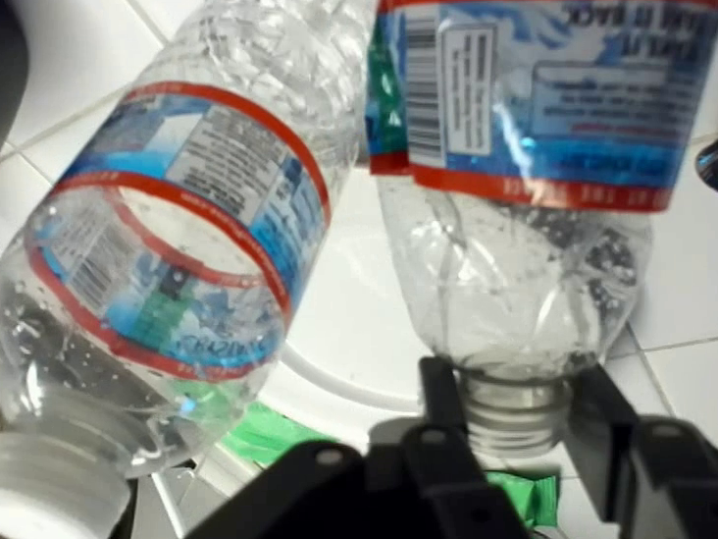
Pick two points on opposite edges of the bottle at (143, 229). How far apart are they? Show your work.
Physical size ≈ 5.9 cm
Edge pixels: (50, 192), (301, 294)
Size in the image = √((301 − 50)² + (294 − 192)²) = 271 px
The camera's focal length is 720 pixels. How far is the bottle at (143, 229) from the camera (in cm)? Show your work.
Distance from the camera = focal length × physical size ÷ size in the image = 720 × 5.9 ÷ 271 = 15.7 cm
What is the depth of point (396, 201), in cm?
15.3
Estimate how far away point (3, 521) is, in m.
0.136
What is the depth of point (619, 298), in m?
0.143
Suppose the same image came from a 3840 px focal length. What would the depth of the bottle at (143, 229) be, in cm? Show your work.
Distance from the camera = focal length × physical size ÷ size in the image = 3840 × 5.9 ÷ 271 = 83.6 cm
